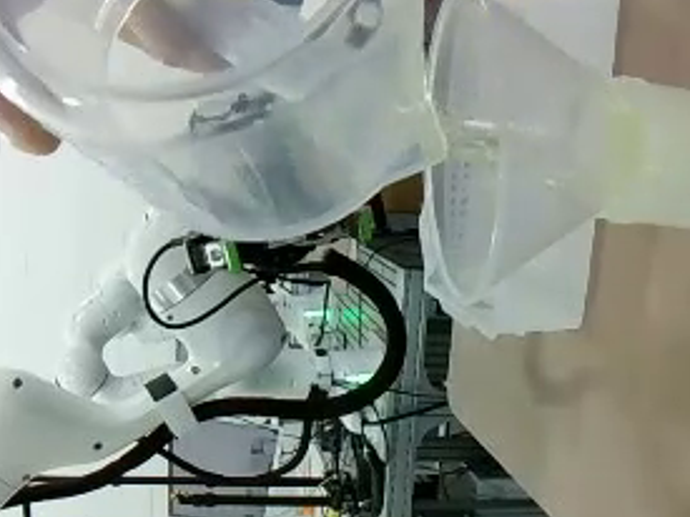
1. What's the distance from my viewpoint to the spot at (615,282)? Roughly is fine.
It's roughly 25 in from the lens.
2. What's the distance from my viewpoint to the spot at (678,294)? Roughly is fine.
It's roughly 21 in from the lens.
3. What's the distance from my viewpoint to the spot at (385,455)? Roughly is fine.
It's roughly 76 in from the lens.
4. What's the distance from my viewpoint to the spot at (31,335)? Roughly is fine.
It's roughly 171 in from the lens.
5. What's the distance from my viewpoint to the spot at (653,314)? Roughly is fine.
It's roughly 22 in from the lens.
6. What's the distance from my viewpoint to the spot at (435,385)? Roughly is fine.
It's roughly 76 in from the lens.
